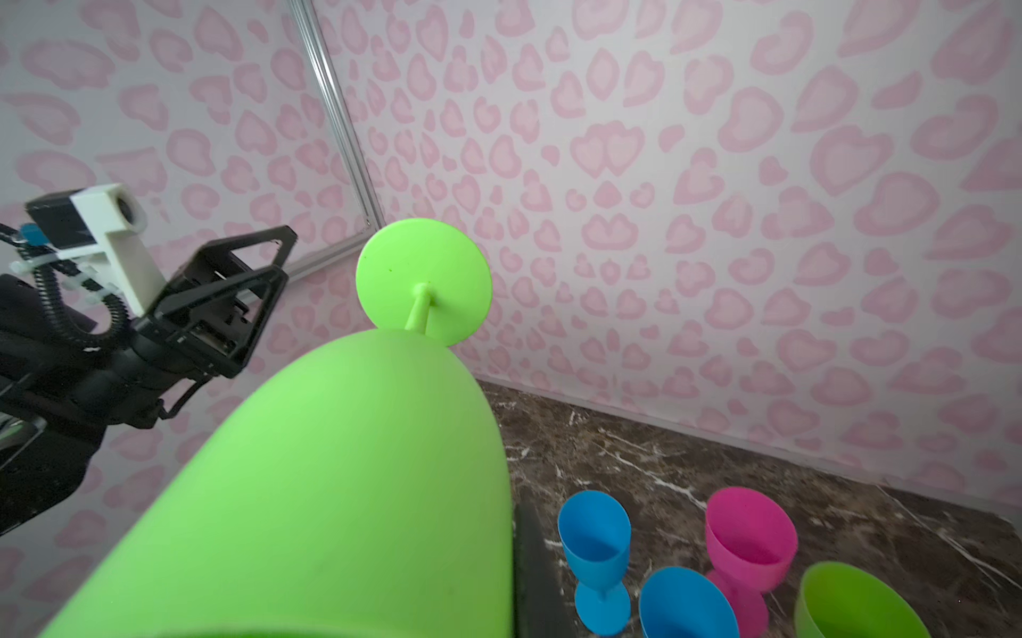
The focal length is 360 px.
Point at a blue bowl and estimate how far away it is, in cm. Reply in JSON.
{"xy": [683, 605], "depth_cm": 36.9}
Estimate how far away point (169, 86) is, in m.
0.599
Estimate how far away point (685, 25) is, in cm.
46.4
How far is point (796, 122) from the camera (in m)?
0.449
